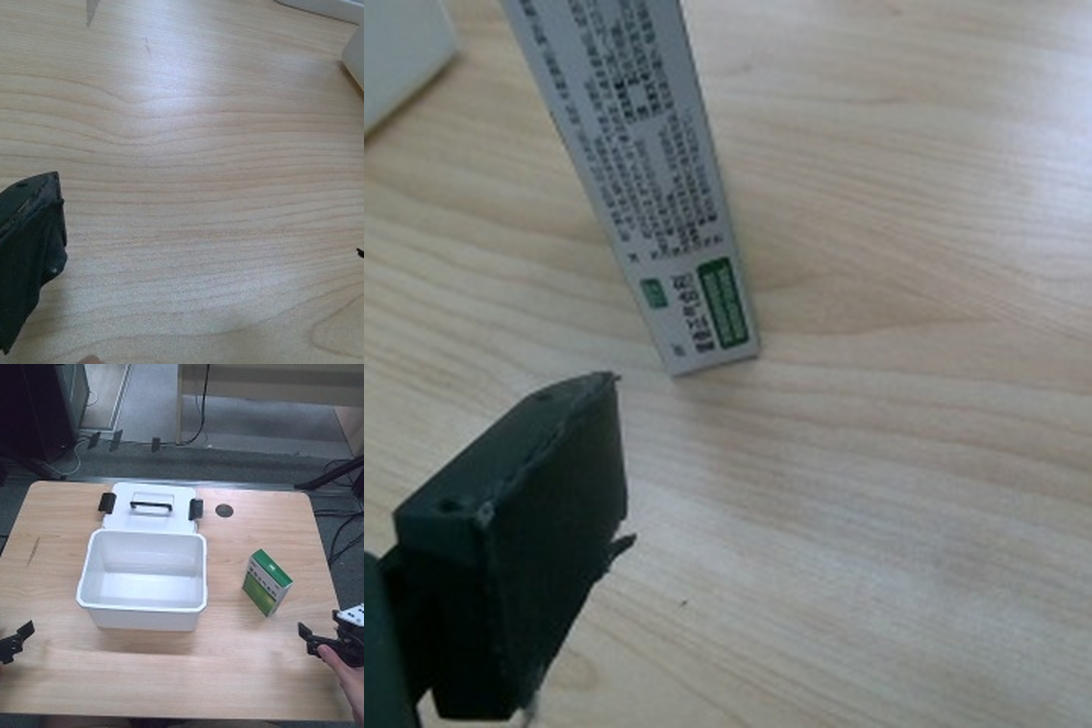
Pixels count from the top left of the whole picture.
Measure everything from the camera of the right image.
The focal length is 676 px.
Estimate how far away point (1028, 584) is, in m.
0.16
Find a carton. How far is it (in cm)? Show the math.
Location: (644, 172)
Edges: (587, 196), (712, 142)
Apparent size = sqrt((712 - 587)**2 + (196 - 142)**2) = 136 px
Physical size ~ 2.8 cm
Distance from the camera = focal length * physical size / apparent size = 676 * 2.8 / 136 = 13.9 cm
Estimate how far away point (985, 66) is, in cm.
28.0
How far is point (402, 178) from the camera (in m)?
0.24
